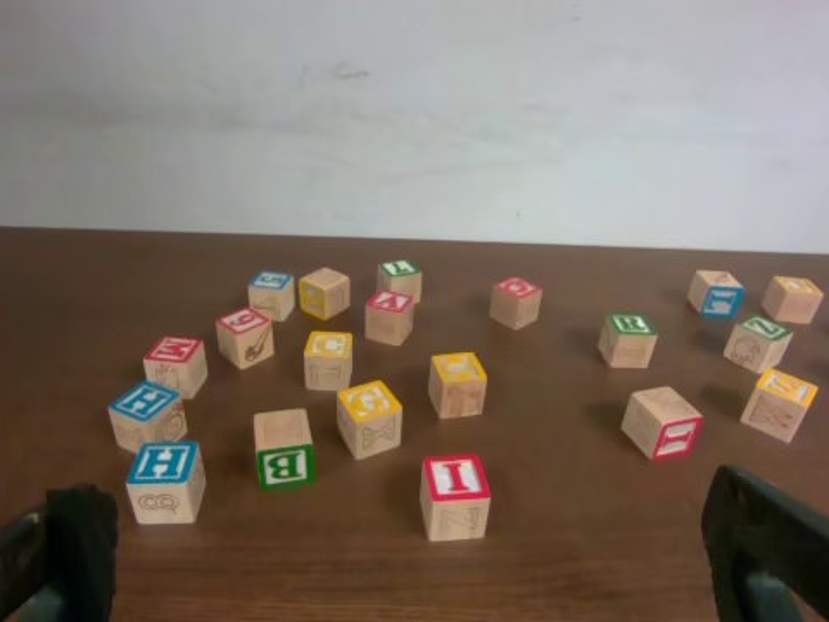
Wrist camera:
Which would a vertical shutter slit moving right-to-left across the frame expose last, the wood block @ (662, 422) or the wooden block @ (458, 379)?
the wooden block
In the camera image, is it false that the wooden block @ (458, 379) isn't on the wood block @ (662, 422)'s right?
no
